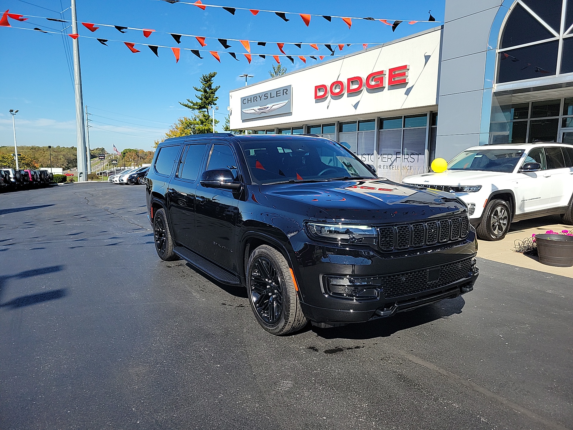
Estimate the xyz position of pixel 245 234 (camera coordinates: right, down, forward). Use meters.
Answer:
(-0.39, 0.18, 3.76)

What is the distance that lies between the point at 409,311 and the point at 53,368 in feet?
9.19

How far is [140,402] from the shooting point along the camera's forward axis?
2629mm

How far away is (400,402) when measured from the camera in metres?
2.60

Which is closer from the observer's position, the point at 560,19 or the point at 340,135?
the point at 560,19

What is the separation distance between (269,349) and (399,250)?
1.37 meters

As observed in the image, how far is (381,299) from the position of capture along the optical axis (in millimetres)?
2951

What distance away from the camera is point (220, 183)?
12.8ft

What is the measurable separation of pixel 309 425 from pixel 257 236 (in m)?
1.64

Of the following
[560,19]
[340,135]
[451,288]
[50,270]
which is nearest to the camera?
[451,288]

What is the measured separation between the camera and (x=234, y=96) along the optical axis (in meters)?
29.7

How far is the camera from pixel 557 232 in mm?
7820

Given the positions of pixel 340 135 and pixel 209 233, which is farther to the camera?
pixel 340 135

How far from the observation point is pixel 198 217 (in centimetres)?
479

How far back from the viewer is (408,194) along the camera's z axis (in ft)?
11.8

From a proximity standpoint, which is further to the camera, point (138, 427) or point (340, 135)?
point (340, 135)

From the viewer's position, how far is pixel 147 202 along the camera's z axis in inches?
266

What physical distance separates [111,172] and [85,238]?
66.1 meters

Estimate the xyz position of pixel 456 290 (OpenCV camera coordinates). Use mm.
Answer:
(1456, 644, 3416)

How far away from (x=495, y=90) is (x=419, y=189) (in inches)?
405

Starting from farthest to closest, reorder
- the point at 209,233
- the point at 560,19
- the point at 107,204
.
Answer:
1. the point at 107,204
2. the point at 560,19
3. the point at 209,233

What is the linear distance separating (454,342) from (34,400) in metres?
3.26

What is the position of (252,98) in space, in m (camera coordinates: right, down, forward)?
(-2.36, -8.07, 27.48)
